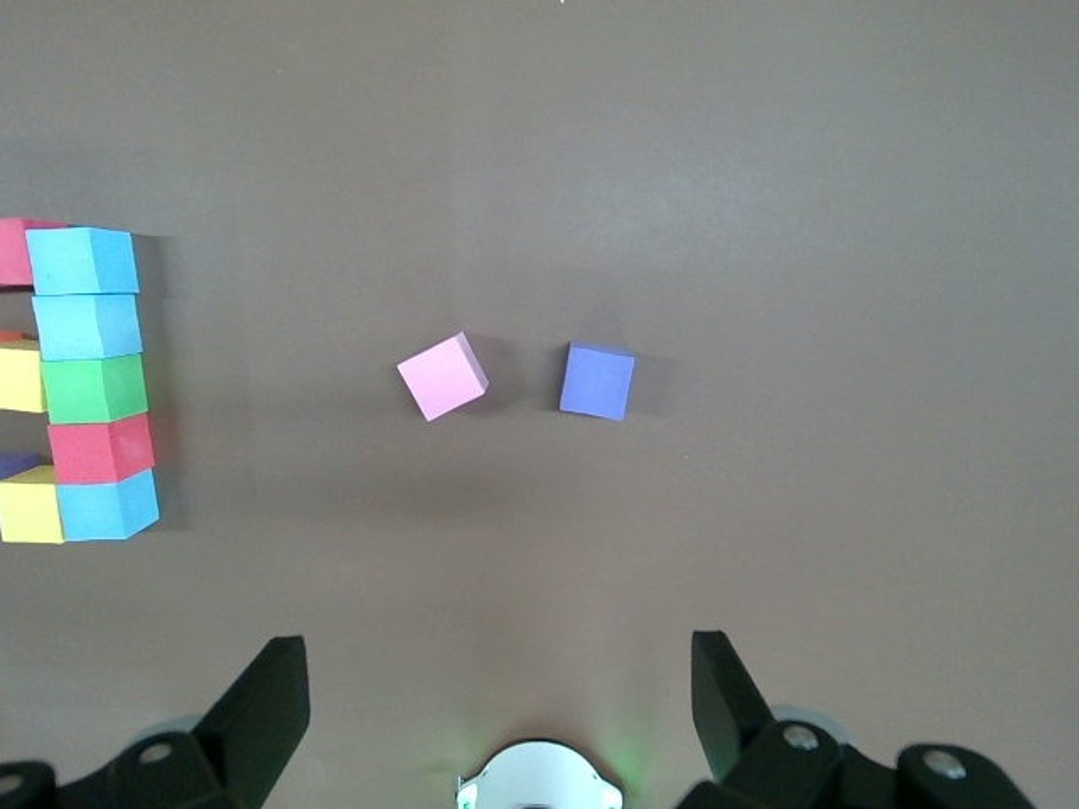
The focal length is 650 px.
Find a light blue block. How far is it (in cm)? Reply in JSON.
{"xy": [80, 327], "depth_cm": 60.4}
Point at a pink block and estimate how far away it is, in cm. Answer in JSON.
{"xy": [444, 378], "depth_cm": 60.1}
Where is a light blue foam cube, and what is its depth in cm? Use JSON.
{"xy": [98, 509], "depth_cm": 63.4}
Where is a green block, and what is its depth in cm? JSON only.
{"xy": [88, 391], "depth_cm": 61.2}
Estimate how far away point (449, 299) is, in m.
0.65
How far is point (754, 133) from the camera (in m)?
0.61
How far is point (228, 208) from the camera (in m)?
0.64
